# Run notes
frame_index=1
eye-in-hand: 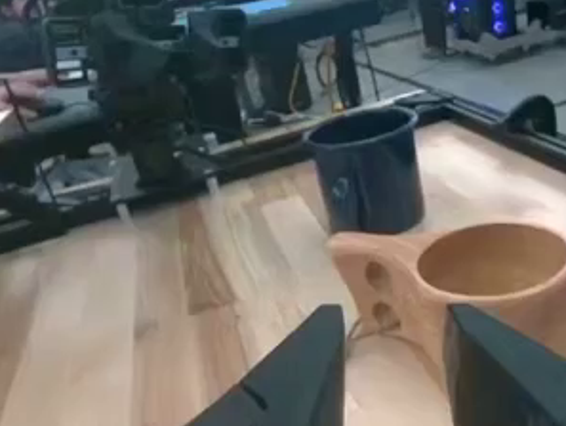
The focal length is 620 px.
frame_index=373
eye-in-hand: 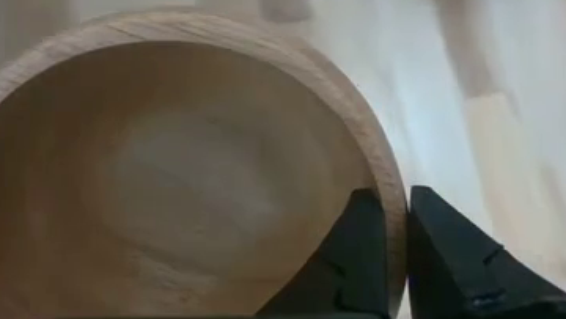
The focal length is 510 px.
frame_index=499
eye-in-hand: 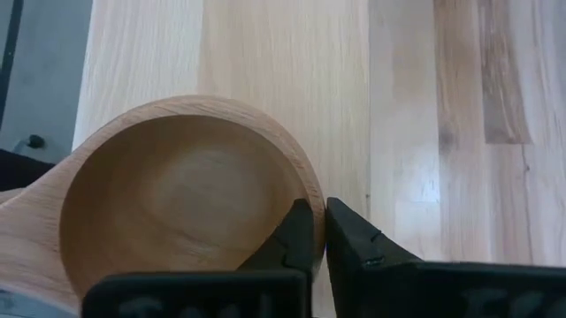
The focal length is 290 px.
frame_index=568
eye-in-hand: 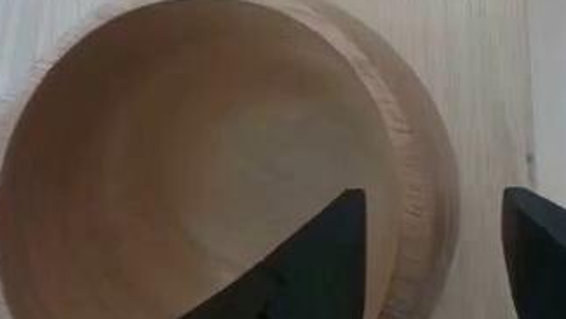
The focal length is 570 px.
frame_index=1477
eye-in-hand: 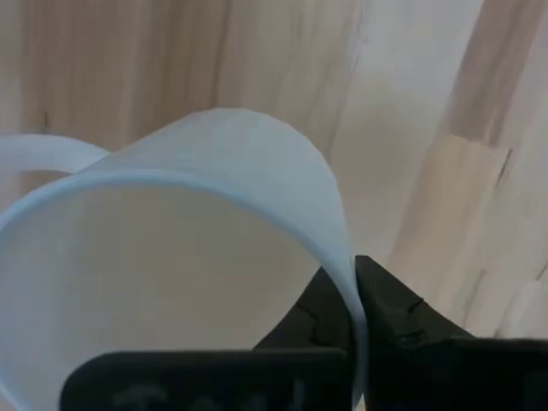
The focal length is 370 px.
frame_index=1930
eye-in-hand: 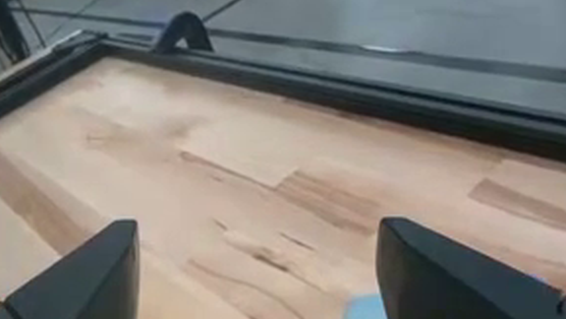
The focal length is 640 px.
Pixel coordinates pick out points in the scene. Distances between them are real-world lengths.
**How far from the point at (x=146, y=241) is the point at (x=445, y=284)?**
about 0.37 m

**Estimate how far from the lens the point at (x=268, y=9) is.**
about 3.51 m

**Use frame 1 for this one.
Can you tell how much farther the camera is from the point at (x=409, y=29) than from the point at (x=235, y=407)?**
about 5.74 m

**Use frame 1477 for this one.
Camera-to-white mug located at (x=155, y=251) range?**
about 0.13 m

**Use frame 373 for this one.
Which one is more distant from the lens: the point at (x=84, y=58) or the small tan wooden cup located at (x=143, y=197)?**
the small tan wooden cup located at (x=143, y=197)

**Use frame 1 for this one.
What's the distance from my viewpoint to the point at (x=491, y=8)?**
about 4.72 m

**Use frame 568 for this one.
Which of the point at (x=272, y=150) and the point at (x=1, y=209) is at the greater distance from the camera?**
the point at (x=272, y=150)

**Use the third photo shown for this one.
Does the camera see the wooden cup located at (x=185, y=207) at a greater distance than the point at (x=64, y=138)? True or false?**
false

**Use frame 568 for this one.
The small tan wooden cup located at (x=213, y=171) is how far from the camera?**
about 0.16 m

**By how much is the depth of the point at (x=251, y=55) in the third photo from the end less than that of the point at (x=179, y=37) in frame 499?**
0.06 m

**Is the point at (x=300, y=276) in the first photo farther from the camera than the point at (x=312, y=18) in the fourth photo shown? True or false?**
true

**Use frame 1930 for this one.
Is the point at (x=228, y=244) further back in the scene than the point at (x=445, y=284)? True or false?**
true

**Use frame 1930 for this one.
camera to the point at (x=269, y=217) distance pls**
about 0.41 m

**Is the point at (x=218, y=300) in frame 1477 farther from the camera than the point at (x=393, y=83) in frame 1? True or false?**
false

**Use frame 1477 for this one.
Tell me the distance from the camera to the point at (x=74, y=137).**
about 0.17 m

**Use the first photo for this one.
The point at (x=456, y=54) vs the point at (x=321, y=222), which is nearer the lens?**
the point at (x=321, y=222)

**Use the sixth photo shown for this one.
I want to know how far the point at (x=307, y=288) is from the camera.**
about 0.35 m

